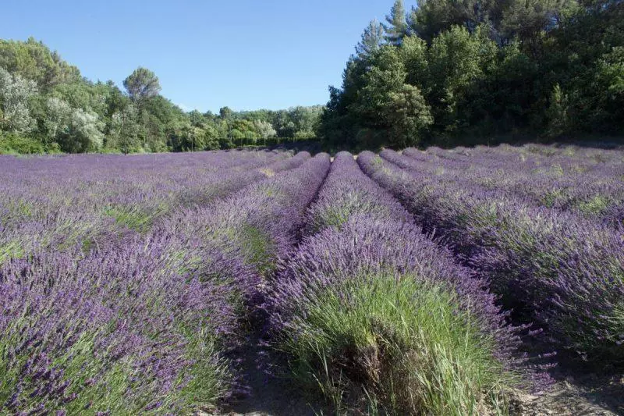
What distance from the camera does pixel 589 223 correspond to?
3.08m

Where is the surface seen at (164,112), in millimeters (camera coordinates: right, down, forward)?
(-27542, -17732, 70875)

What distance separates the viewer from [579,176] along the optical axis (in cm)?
682

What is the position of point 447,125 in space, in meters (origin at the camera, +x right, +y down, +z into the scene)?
(10.50, -6.42, 29.52)

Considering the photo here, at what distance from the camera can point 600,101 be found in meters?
21.7

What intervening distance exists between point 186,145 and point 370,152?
1675 inches

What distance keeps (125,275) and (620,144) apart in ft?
76.2

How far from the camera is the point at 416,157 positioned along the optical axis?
17.5m

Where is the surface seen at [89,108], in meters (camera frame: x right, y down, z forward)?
(-23.40, -10.49, 39.97)

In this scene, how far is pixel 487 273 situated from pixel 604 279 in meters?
0.79

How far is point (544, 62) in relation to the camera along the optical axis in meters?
26.4

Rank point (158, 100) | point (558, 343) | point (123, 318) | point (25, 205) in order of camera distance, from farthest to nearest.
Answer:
1. point (158, 100)
2. point (25, 205)
3. point (558, 343)
4. point (123, 318)

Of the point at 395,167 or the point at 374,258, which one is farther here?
the point at 395,167

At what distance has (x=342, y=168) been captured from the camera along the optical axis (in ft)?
38.4

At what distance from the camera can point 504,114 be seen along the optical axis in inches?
1119

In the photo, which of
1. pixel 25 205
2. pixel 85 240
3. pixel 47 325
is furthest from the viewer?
pixel 25 205

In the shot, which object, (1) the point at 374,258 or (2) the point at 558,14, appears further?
(2) the point at 558,14

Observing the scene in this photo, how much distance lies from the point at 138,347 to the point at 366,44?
42510mm

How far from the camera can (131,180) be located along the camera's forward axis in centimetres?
800

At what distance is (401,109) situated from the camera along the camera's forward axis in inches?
1115

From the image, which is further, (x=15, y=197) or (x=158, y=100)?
(x=158, y=100)

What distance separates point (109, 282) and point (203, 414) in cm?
80

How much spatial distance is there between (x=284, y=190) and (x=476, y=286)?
4509mm
